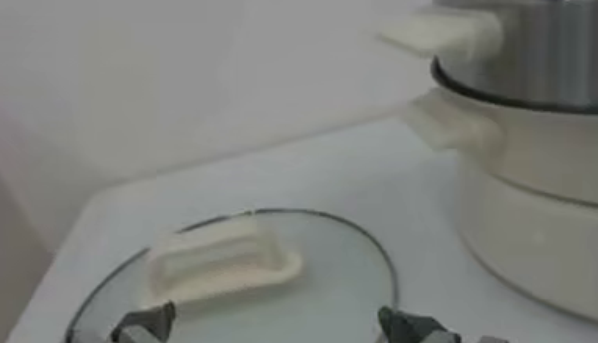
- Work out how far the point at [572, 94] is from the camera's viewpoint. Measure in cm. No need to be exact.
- 27 cm.
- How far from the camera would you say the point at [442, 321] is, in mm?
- 366 mm.
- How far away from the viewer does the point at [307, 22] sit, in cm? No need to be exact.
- 67 cm.
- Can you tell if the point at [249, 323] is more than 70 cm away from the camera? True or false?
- False.
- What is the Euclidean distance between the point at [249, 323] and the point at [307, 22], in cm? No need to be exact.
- 42 cm.
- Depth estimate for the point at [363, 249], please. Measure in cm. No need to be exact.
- 46 cm.
